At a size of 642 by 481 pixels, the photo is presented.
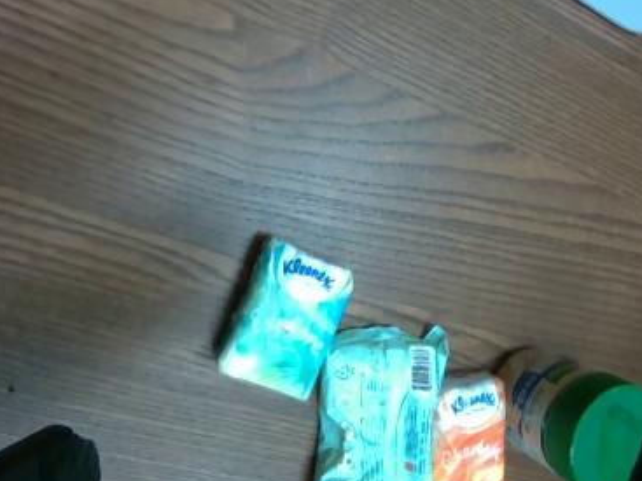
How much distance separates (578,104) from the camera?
0.371 m

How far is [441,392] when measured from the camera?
33.1 cm

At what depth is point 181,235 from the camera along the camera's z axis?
1.010 ft

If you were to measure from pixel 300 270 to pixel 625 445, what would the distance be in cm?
20.2

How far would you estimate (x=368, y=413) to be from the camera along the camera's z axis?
320 mm

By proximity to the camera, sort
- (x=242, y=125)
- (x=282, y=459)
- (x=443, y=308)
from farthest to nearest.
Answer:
(x=443, y=308) → (x=282, y=459) → (x=242, y=125)

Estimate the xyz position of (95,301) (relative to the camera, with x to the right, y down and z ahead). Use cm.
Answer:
(-11.6, 3.2, 29.9)

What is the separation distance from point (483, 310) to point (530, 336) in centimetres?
4.3

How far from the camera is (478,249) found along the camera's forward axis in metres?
0.358

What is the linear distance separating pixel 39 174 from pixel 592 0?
0.342 meters

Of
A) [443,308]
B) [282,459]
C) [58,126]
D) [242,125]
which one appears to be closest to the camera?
[58,126]

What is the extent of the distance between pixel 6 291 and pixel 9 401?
56 millimetres

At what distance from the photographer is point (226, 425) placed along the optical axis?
0.322 meters

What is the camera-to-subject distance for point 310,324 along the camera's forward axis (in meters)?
0.299

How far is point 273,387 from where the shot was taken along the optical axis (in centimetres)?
29.6

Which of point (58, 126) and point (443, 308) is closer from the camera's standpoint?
point (58, 126)

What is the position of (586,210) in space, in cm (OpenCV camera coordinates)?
(18.3, -2.0, 37.9)

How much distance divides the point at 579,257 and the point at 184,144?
0.882 ft

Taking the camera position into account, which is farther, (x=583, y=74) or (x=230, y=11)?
(x=583, y=74)

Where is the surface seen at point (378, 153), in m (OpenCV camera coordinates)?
(0.034, -0.051, 0.335)

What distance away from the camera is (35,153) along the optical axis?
0.939ft

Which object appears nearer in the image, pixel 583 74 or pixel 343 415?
pixel 343 415

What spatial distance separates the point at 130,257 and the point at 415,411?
0.178 metres
